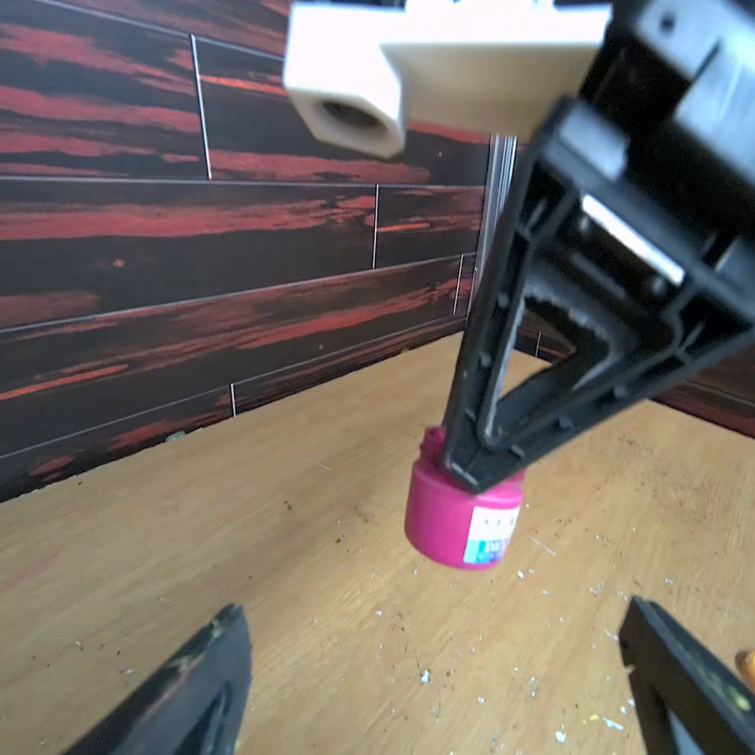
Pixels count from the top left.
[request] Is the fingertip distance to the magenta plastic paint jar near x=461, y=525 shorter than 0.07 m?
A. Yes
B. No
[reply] A.
